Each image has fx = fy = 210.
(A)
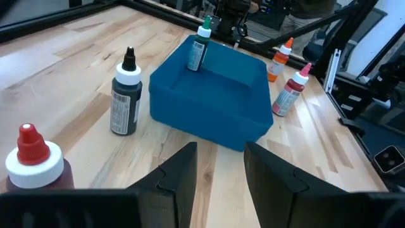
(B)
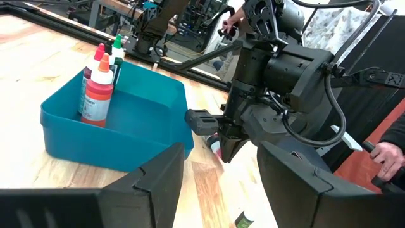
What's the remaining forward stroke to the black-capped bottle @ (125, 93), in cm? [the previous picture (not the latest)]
13.6 centimeters

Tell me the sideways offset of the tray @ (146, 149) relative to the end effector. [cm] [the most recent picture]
8.4 centimeters to the left

